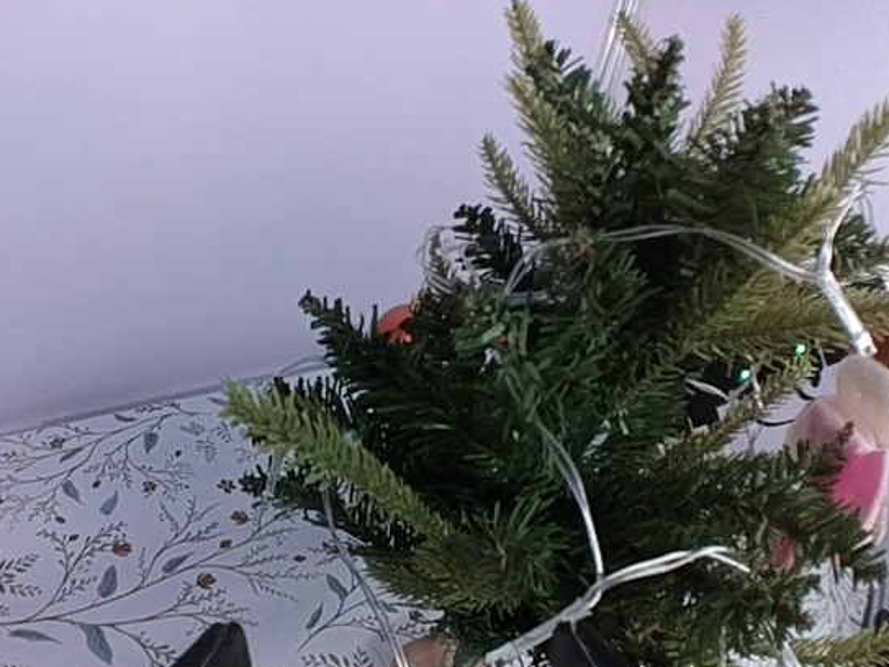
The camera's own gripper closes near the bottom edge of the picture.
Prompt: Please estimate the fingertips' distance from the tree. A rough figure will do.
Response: 3 inches

